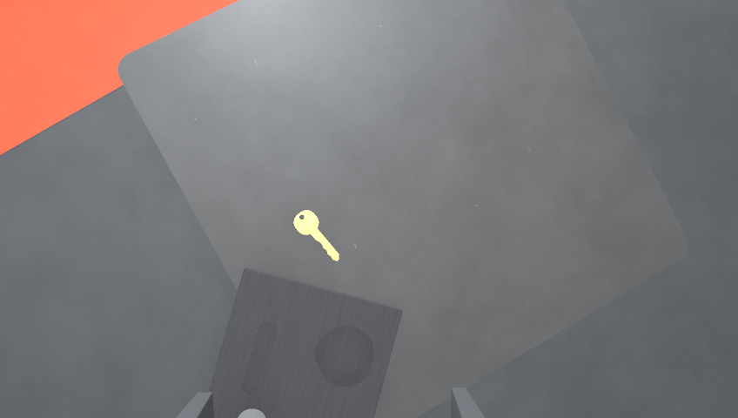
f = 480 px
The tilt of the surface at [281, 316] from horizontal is 0°.
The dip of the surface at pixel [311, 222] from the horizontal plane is 0°.
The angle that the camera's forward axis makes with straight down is 6°.
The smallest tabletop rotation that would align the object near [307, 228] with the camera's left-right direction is 50°.
